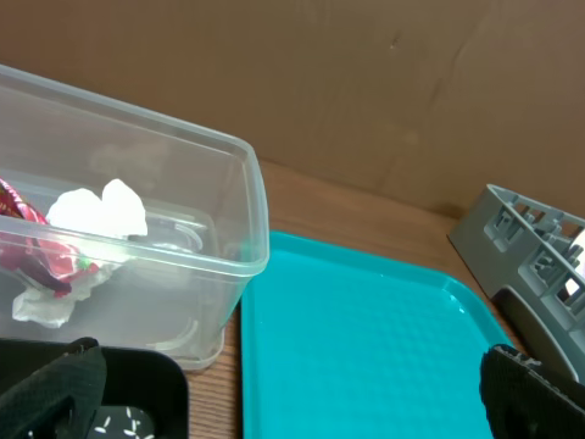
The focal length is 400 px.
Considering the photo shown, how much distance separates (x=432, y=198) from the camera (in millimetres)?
697

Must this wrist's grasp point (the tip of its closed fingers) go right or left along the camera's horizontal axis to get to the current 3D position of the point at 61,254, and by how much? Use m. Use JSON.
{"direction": "left", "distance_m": 0.115}

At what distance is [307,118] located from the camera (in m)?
0.59

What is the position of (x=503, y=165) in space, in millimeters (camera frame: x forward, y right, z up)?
(677, 364, 94)

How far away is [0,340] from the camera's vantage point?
7.55 inches

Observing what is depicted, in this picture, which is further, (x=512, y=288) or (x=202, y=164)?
(x=512, y=288)

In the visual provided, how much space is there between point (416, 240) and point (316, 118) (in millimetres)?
234

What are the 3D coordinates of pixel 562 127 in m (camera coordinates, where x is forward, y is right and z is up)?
(0.650, 0.449, 0.153)

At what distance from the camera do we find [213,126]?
57.8 cm

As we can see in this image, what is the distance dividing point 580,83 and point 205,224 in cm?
61.7

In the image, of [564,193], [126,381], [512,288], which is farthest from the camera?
[564,193]

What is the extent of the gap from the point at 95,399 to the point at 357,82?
0.55 metres

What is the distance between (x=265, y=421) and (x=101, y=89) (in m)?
0.47

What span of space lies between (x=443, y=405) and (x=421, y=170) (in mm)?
419

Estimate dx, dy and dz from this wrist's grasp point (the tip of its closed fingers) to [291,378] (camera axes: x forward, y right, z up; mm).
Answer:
(203, 0, -86)

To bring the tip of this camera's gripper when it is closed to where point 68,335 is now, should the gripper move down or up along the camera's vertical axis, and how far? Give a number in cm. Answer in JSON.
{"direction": "down", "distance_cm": 3.5}

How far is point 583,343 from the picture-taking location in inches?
15.73

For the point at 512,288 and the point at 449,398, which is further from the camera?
the point at 512,288

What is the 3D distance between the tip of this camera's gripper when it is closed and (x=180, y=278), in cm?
13.8

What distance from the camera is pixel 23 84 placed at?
30.6 centimetres

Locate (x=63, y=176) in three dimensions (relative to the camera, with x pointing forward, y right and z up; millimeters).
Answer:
(356, -206, 39)

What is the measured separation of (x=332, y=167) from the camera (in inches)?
25.15

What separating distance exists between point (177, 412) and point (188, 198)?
8.55 inches

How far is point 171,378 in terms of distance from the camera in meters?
0.22

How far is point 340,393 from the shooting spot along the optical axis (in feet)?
0.99

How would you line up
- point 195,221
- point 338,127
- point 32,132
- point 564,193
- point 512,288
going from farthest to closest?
point 564,193 → point 338,127 → point 512,288 → point 195,221 → point 32,132

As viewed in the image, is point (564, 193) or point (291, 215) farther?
point (564, 193)
